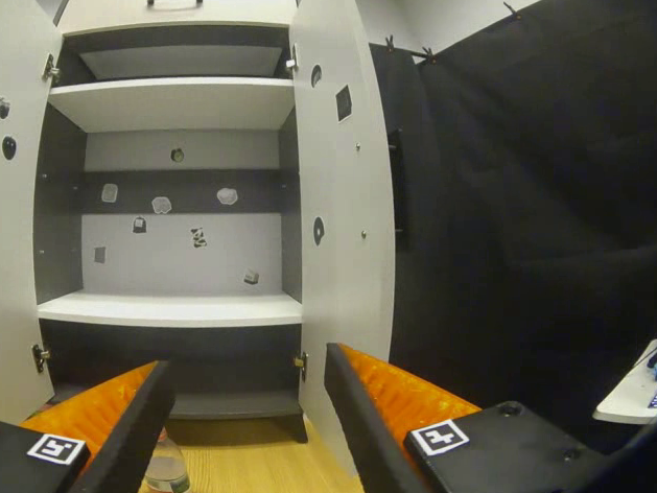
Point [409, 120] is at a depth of 44.9 inches.
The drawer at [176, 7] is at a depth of 17.1 inches.
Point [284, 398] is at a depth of 23.9 inches.
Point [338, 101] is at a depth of 14.8 inches.
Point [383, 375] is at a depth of 5.0 inches.
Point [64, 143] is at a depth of 18.9 inches.
